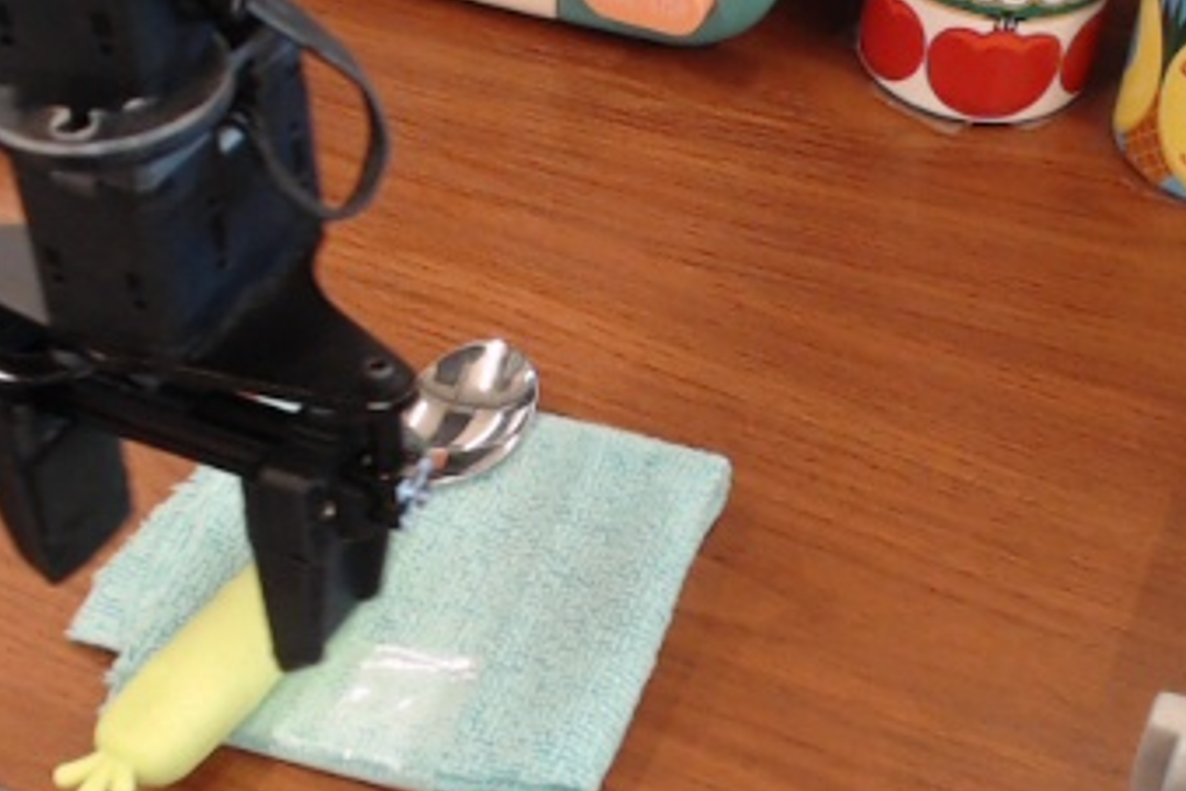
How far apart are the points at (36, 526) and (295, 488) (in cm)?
7.2
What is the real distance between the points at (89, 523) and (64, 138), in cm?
11.1
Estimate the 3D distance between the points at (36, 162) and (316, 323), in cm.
5.6
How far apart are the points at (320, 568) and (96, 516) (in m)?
0.07
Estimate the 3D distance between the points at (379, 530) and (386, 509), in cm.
2.9
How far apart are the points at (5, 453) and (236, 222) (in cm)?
6.8
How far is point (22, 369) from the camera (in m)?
0.38
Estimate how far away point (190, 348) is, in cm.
35.1
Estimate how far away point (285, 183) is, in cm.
36.2
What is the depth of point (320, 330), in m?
0.35
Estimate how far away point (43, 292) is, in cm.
35.4
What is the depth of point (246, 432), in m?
0.36
